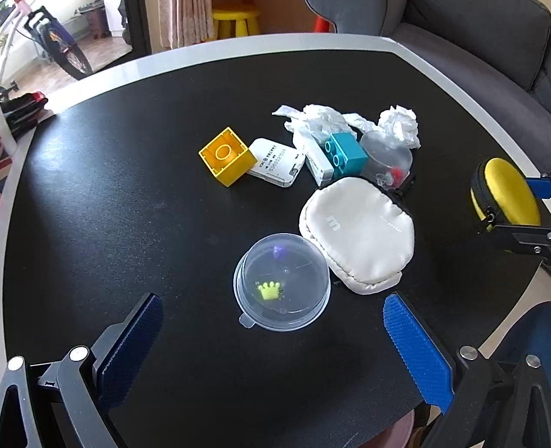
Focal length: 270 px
Between the point at x=330, y=73 and the point at x=288, y=145, the one that lies farther from the camera is the point at x=330, y=73.
From the viewpoint of this photo, the point at x=80, y=230 is 17.5 centimetres away.
Judging by eye, the point at x=190, y=120 is 25.0 centimetres from the camera.
The camera's distance to the point at x=339, y=190 comes out to 18.9 centimetres.
Along the camera's viewing axis, the point at x=223, y=270 is 17.0 centimetres out.
The distance of the point at x=306, y=88 from the point at x=339, y=190 is about 17.7 centimetres.
